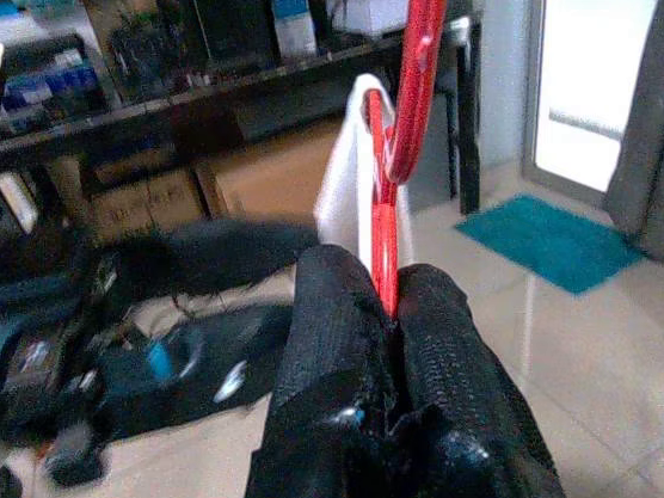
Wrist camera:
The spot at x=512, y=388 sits 2.5 in from the camera.
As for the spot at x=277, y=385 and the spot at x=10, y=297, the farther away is the spot at x=10, y=297.
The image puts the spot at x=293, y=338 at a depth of 2.7 in.
